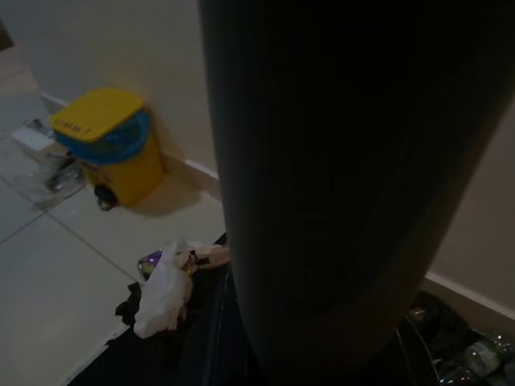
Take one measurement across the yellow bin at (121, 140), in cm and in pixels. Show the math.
Real size ≈ 17.6 cm
Opposite edges: (85, 165), (150, 122)
Size in pixels = sqrt((150 - 85)^2 + (165 - 122)^2) = 78 px
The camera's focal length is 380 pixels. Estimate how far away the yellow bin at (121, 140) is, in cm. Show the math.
Depth = focal length * real size / size in pixels = 380 * 17.6 / 78 = 85.7 cm
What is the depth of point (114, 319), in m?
0.699
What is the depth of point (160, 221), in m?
0.852
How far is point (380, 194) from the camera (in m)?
0.047
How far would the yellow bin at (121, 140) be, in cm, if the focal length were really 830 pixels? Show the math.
Depth = focal length * real size / size in pixels = 830 * 17.6 / 78 = 187.3 cm
